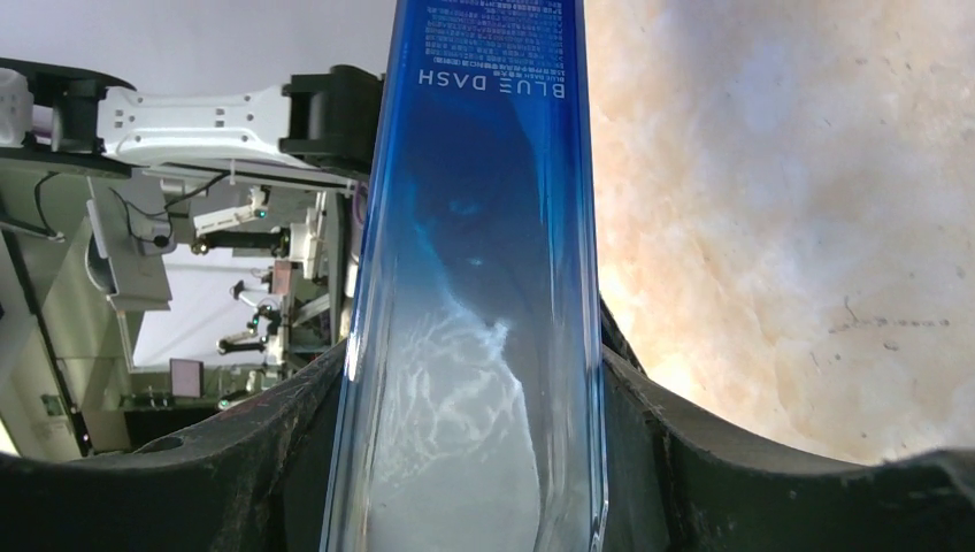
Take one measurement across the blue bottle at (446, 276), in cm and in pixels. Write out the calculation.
Actual size ≈ 5.7 cm
Edges: (359, 276), (596, 276)
Size in the image = 596 - 359 = 237 px
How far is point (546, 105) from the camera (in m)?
0.14
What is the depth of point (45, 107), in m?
0.45
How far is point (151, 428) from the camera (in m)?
4.72
